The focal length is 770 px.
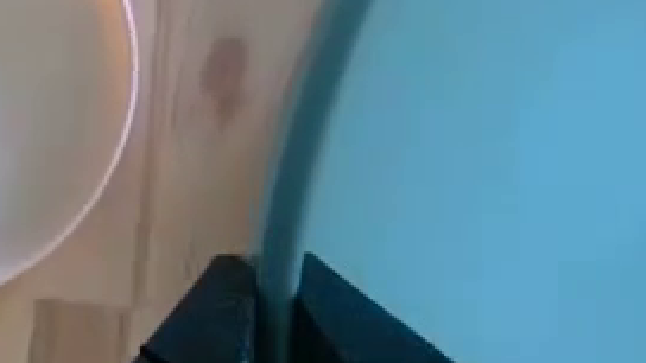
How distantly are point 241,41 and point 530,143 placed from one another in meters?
0.202

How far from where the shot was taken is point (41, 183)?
0.307m

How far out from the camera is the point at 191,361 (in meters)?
0.072

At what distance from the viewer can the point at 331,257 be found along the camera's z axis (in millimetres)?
116

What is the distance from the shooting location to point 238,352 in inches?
2.97

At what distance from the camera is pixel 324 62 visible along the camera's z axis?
9.1 centimetres

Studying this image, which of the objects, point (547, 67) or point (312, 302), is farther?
point (547, 67)

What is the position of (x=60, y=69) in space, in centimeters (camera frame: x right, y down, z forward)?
(-11.0, -4.7, 31.0)

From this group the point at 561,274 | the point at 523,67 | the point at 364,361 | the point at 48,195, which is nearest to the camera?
the point at 364,361

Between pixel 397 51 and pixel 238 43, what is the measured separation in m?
0.217

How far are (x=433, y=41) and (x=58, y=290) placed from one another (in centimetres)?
23.4

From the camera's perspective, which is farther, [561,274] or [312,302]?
[561,274]

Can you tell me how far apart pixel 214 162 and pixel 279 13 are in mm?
69

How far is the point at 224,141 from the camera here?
32.0 centimetres

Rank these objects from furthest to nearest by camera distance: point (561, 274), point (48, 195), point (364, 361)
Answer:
point (48, 195), point (561, 274), point (364, 361)

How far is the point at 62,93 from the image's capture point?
31.0 centimetres

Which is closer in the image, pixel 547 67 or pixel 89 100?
pixel 547 67

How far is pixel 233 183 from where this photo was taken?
1.047 feet

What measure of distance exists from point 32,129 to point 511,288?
0.741 ft

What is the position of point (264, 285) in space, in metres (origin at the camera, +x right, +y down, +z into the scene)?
(-0.007, 0.013, 0.095)

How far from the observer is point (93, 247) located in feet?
1.015

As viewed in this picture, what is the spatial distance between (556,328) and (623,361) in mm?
27

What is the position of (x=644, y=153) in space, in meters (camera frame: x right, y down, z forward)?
(0.063, -0.006, 0.166)
